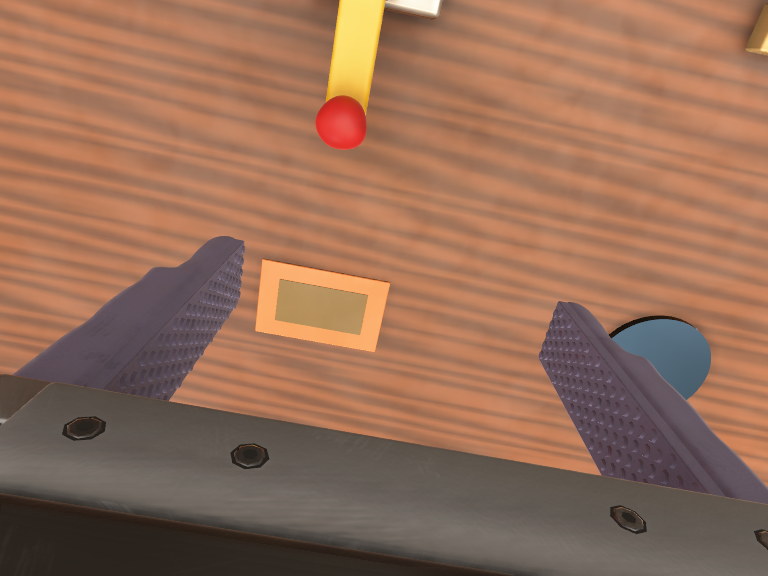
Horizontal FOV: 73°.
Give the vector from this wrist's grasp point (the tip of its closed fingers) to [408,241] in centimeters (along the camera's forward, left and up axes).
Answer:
(12.8, -1.0, 3.3)

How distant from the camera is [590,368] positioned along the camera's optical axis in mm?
151

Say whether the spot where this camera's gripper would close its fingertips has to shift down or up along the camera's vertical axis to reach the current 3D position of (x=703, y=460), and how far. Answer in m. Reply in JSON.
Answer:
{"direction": "down", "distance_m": 0.030}

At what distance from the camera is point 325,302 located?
0.330m

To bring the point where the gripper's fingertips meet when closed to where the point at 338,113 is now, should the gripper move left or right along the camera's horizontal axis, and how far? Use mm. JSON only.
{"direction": "left", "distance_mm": 23}

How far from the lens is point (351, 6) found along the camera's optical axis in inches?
8.23

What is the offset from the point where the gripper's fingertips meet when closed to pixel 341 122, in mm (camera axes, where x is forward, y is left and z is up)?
(25, 22, 72)

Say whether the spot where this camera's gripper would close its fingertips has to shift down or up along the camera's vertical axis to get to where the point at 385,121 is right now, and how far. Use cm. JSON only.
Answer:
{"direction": "up", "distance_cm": 9.5}

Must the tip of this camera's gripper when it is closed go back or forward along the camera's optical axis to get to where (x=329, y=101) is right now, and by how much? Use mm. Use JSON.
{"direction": "forward", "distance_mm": 28}

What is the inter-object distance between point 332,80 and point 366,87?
15 mm

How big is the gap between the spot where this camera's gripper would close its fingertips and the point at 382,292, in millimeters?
141

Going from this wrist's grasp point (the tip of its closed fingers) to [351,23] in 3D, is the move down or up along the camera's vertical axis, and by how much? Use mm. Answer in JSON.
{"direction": "up", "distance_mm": 112}

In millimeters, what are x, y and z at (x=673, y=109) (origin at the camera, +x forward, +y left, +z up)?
(278, -154, 95)

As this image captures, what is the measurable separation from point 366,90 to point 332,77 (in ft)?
0.050

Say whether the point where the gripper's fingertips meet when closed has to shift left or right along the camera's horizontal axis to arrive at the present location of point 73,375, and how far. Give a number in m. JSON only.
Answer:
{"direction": "left", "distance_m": 0.059}

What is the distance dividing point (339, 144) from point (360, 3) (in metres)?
0.056

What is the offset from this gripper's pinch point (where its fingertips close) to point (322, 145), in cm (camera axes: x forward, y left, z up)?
(10.5, 3.9, 8.4)

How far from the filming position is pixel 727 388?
35.4 cm

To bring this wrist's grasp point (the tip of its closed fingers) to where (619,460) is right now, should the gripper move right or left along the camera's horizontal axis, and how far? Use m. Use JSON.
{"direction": "right", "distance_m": 0.053}

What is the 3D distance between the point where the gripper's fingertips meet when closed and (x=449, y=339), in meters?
0.164
